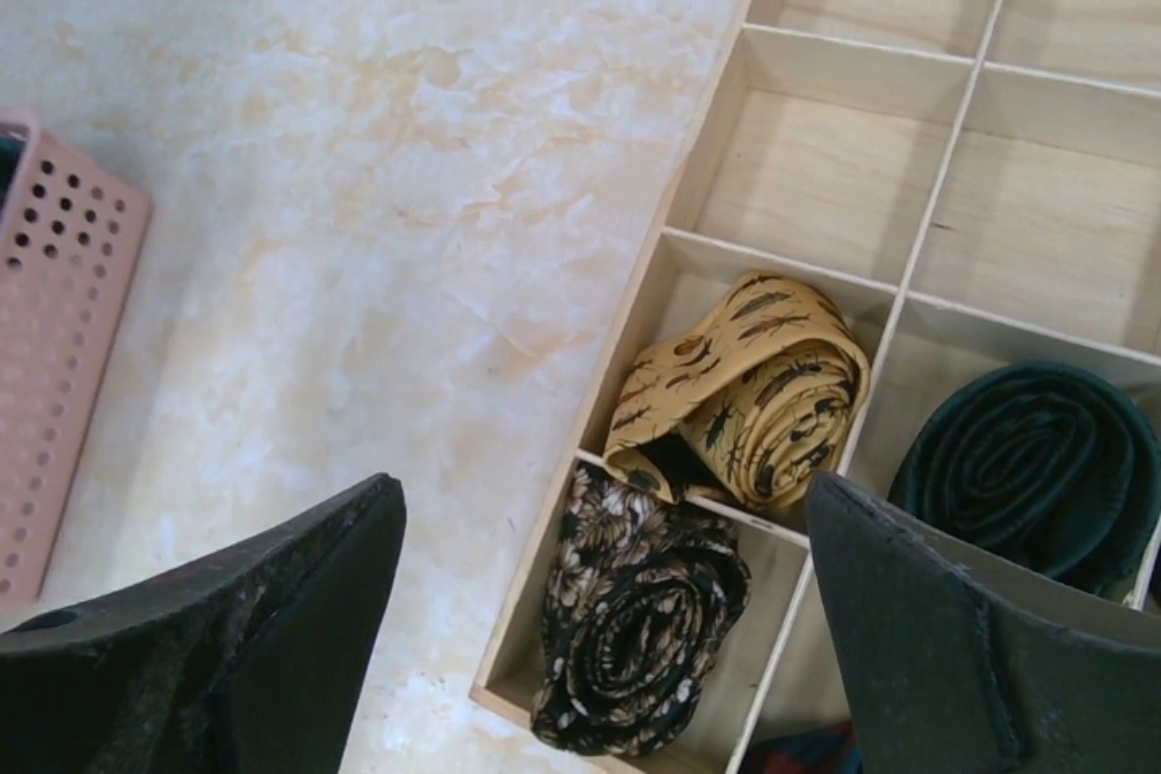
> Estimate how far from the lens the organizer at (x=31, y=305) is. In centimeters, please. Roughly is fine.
~39 cm
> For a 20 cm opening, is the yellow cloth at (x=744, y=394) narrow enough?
Yes
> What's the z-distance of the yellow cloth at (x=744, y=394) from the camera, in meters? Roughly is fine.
~0.28 m
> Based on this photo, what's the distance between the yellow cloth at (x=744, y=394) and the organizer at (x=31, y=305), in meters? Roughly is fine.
~0.40 m
